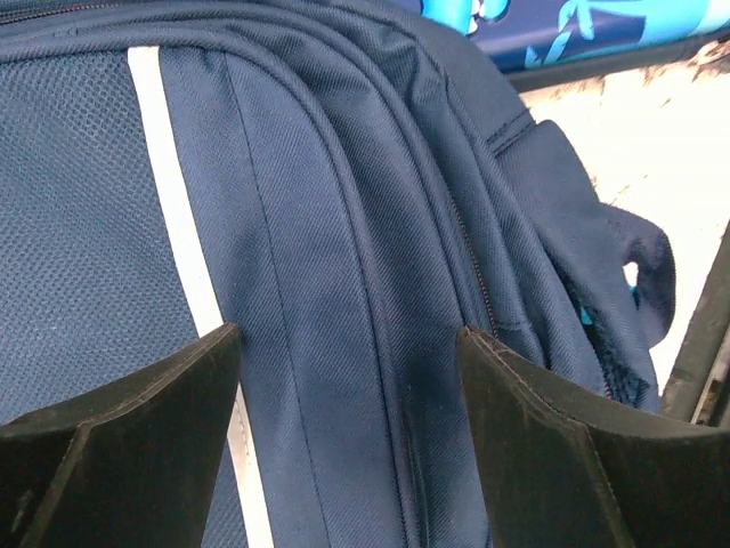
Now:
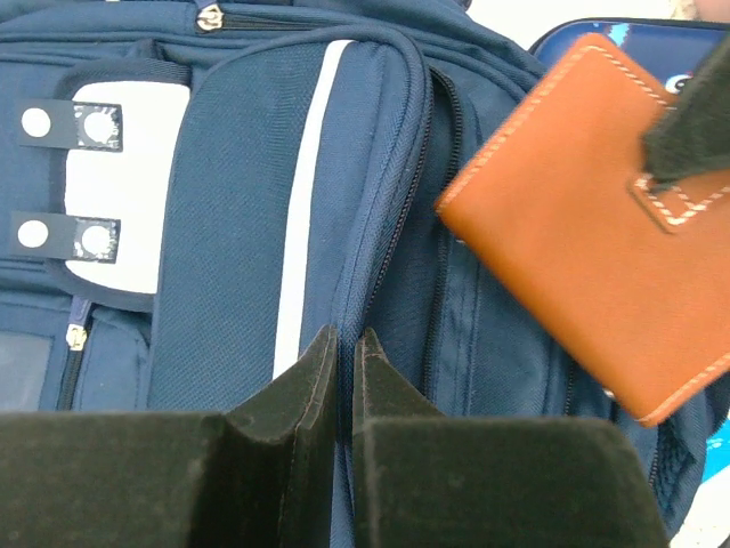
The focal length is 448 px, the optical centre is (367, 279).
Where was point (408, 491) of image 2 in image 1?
on the gripper
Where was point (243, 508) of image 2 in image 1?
on the gripper
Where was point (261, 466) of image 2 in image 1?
on the gripper
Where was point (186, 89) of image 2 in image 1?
out of view
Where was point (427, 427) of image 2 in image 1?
on the gripper
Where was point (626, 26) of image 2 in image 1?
out of view
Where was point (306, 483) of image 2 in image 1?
on the gripper
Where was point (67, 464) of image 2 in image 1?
on the gripper
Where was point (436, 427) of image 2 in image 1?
on the gripper
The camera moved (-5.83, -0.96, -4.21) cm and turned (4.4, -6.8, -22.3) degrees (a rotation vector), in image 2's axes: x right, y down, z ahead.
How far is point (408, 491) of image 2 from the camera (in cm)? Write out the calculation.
Match in image 1: it moves with the camera, so can't triangulate
Depth ≈ 3.1 cm
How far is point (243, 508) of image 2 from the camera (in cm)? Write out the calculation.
Match in image 1: it moves with the camera, so can't triangulate
Depth ≈ 4.1 cm
